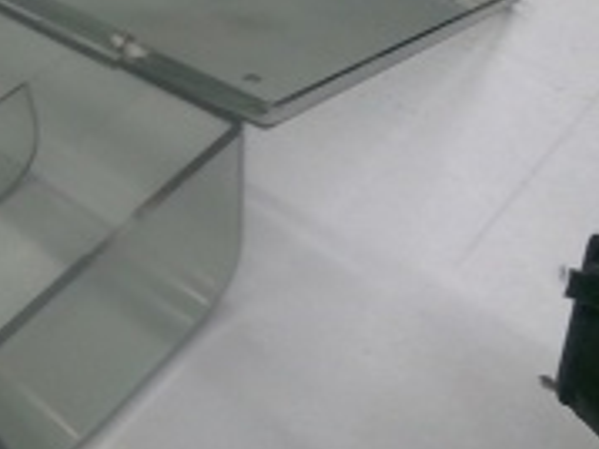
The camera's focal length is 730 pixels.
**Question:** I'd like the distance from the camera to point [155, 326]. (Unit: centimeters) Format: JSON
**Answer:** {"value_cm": 14.4}

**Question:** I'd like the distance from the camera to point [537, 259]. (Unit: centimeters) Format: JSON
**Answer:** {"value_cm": 16.2}

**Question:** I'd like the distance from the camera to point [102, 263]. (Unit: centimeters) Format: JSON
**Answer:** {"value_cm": 10.4}

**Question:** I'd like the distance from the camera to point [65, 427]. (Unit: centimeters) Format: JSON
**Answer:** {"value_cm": 12.9}

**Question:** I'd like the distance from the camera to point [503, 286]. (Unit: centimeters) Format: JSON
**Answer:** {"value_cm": 15.7}

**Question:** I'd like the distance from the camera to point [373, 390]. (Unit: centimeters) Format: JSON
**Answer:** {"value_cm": 14.0}

